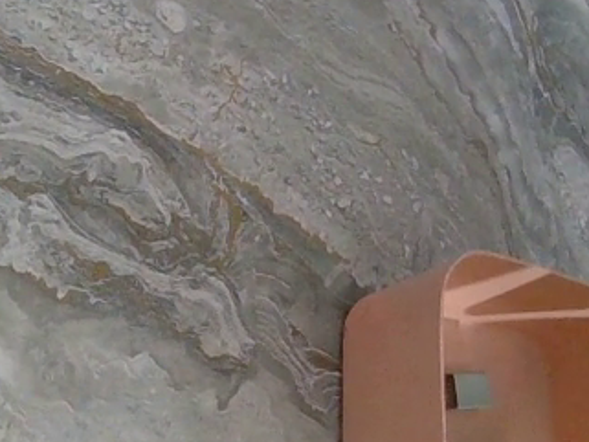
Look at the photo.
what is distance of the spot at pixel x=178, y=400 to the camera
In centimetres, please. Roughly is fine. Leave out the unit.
19

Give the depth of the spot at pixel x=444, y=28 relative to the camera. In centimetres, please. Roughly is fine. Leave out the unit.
32

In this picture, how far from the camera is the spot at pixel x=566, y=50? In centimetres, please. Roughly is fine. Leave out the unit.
39

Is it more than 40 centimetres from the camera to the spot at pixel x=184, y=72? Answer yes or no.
No.

